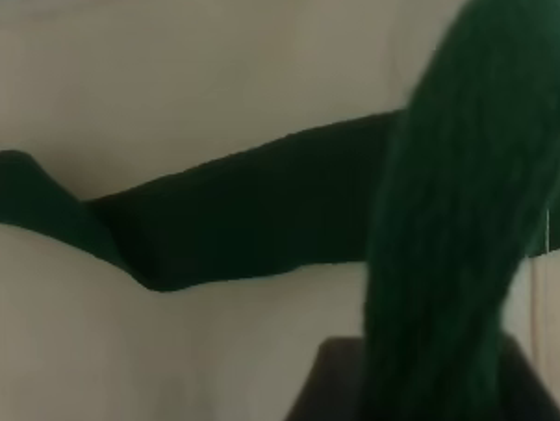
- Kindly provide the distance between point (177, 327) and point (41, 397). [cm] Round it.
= 5
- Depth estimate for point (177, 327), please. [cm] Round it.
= 41
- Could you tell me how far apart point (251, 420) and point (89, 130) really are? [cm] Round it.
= 13
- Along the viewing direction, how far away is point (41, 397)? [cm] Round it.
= 42
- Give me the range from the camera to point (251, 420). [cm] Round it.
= 40
